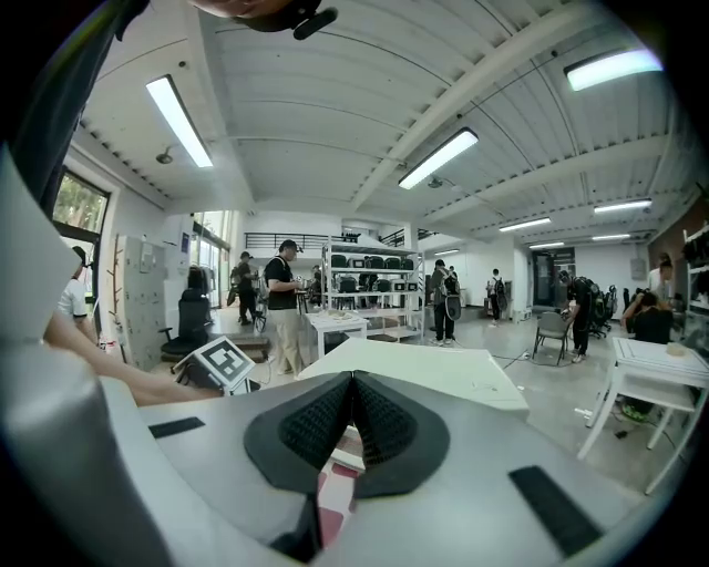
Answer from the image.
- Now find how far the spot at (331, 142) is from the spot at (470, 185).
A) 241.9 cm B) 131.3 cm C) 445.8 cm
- A
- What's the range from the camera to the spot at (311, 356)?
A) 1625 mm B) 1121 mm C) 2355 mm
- C
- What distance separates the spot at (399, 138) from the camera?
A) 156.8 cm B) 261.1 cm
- A
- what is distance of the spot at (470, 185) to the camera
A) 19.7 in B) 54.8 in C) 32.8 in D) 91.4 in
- D
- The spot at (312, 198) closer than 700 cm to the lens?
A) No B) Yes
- B
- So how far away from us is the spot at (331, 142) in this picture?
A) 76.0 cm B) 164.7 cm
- B
